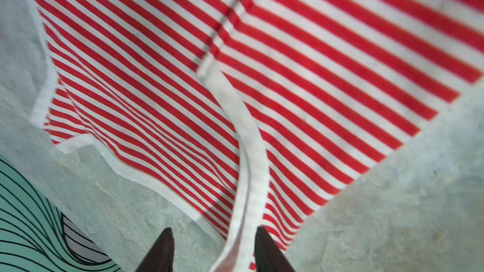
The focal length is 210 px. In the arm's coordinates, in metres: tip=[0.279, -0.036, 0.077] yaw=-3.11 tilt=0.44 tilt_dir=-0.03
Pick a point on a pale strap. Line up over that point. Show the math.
Pale strap: pixel (245, 160)
Spot straight below the gripper: (250, 159)
Gap right in the picture ≈ -0.004 m
Gap up in the picture ≈ -0.003 m
Picture right, in the arm's axes = (cos(yaw), sin(yaw)) = (cos(-3.11), sin(-3.11)) = (-1.000, -0.032)
Picture up, in the arm's axes = (-sin(yaw), cos(yaw)) = (0.032, -1.000)
Move = gap right · picture right + gap up · picture up = -0.004 · (-1.000, -0.032) + (-0.003) · (0.032, -1.000) = (0.004, 0.003) m
Target = tip + move = (0.279, -0.036) + (0.004, 0.003) = (0.283, -0.033) m
Distance to move = √(0.004² + 0.003²) = 0.005 m
Lined up before moving (within 0.02 m)? 0.005 < 0.02, so yes
